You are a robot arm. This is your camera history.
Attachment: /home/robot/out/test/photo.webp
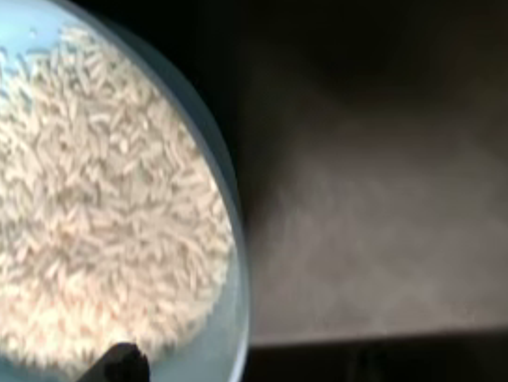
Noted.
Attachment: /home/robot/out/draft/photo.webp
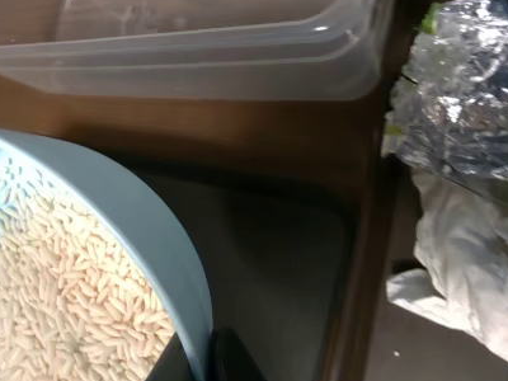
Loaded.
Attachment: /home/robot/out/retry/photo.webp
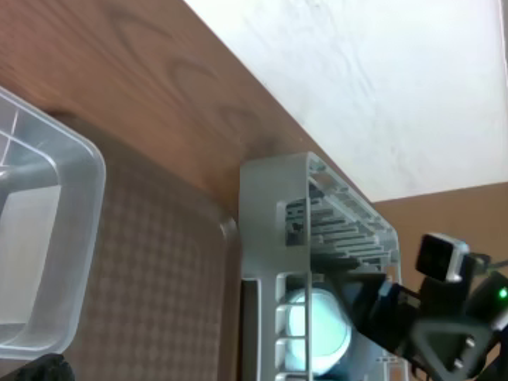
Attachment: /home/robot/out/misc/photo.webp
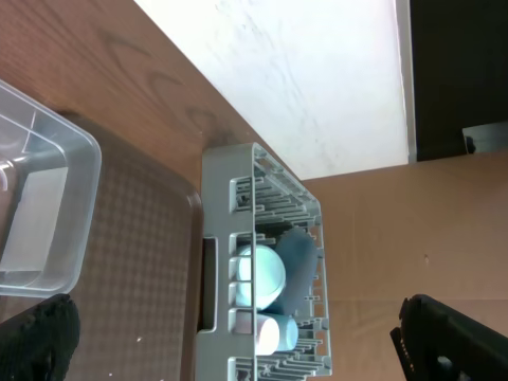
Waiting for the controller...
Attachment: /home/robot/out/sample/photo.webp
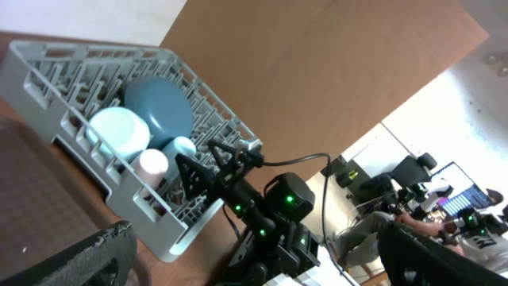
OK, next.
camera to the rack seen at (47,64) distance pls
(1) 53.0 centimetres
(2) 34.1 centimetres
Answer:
1
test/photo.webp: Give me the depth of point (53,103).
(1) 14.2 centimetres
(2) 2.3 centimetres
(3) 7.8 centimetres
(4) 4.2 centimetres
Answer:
1
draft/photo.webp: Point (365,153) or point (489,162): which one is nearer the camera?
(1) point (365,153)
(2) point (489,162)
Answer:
2
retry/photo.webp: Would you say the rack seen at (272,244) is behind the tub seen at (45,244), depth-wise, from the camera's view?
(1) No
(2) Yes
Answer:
2
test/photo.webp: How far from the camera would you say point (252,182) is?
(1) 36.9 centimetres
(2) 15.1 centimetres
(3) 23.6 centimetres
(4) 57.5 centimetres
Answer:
2
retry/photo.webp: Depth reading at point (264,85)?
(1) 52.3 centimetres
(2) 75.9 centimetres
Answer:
2
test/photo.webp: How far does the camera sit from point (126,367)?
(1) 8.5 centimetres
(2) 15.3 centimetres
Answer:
1
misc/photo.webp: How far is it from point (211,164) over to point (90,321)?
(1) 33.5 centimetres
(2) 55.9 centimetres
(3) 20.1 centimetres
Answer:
1
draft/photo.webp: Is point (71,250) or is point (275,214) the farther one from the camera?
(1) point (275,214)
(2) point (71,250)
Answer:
1
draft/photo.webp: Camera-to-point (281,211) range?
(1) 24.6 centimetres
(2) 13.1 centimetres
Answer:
1
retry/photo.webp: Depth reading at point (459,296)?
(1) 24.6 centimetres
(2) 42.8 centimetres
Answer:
2
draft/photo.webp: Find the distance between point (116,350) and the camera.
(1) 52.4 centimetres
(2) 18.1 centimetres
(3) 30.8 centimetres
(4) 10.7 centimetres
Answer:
4
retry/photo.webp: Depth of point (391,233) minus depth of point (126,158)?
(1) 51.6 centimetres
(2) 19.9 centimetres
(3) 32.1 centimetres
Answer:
1
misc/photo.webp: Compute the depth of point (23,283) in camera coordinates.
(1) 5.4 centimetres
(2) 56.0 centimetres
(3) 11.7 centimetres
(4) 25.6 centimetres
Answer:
4
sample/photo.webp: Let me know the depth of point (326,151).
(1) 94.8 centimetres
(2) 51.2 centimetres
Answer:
1
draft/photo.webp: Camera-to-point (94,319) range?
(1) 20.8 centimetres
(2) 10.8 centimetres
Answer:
2
